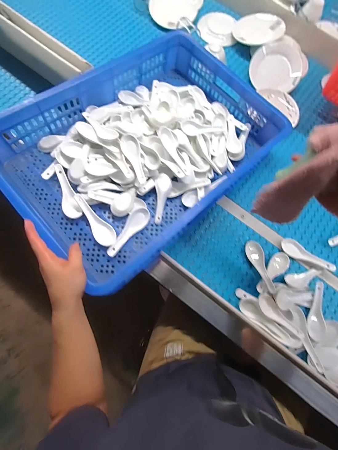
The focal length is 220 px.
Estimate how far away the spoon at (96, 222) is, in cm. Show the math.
Edges: (74, 197), (116, 239)
Actual size parallel to the image plane: about 12.6 cm
Apparent size = sqrt((116 - 74)^2 + (239 - 197)^2) = 59 px
Distance from the camera = focal length * actual size / apparent size = 220 * 12.6 / 59 = 47.0 cm
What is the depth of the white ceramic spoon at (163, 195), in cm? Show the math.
Edges: (160, 173), (160, 222)
Actual size parallel to the image plane: about 11.4 cm
Apparent size = 222 - 173 = 49 px
Distance from the camera = focal length * actual size / apparent size = 220 * 11.4 / 49 = 51.2 cm
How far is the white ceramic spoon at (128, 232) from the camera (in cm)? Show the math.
Edges: (148, 210), (107, 251)
Actual size parallel to the image plane: about 12.5 cm
Apparent size = sqrt((148 - 107)^2 + (251 - 210)^2) = 58 px
Distance from the camera = focal length * actual size / apparent size = 220 * 12.5 / 58 = 47.4 cm
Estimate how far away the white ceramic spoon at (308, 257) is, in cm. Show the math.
Edges: (282, 239), (334, 272)
Actual size parallel to the image plane: about 14.8 cm
Apparent size = sqrt((334 - 282)^2 + (272 - 239)^2) = 62 px
Distance from the camera = focal length * actual size / apparent size = 220 * 14.8 / 62 = 52.5 cm
